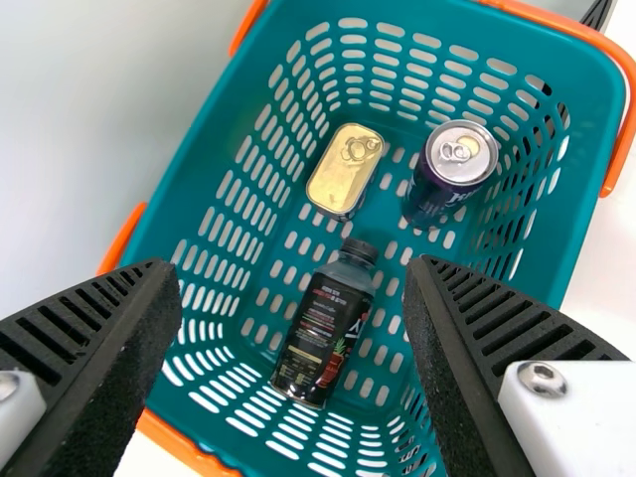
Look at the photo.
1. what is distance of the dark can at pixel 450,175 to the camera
Roughly 30 cm.
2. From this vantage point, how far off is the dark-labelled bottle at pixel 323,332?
Somewhere near 36 cm.
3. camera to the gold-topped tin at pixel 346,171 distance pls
Around 41 cm.
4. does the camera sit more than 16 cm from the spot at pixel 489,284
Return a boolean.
false
